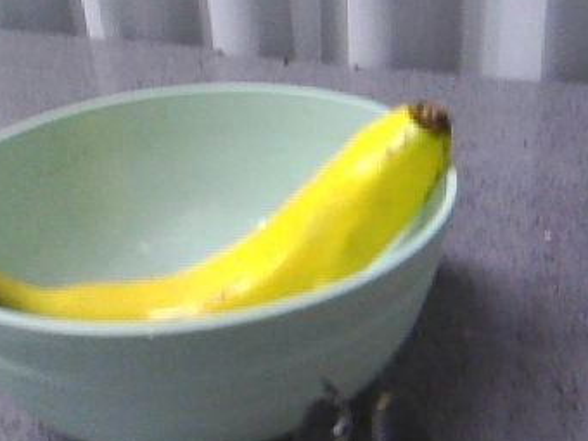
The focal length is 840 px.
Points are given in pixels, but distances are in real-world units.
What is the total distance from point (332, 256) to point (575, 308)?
145 mm

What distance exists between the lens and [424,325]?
1.263ft

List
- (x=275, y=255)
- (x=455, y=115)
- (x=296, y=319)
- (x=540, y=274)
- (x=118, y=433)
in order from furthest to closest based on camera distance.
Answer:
(x=455, y=115), (x=540, y=274), (x=275, y=255), (x=118, y=433), (x=296, y=319)

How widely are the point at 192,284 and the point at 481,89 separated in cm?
38.7

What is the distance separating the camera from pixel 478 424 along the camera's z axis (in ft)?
1.070

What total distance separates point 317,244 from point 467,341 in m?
0.102

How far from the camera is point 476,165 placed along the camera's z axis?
530 mm

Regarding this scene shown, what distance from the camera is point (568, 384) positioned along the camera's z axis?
1.127ft

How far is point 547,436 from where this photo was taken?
1.042 ft

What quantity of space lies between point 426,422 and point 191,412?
0.363 feet

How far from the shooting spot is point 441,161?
0.305 metres

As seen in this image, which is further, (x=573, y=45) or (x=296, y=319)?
(x=573, y=45)

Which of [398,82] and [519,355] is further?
[398,82]

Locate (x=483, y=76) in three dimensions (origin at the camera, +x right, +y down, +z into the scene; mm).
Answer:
(153, -116, 678)

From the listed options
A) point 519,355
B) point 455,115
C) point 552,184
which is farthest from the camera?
point 455,115

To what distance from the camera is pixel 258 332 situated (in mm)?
237

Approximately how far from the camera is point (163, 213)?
1.339 ft

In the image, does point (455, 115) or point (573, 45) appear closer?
point (455, 115)

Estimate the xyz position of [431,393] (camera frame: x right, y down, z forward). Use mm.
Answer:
(56, 71, 344)

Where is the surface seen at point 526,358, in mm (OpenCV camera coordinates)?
(100, 60, 359)

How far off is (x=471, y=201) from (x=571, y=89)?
206mm

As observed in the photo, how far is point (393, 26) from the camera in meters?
0.708

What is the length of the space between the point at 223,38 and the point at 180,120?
0.397 metres
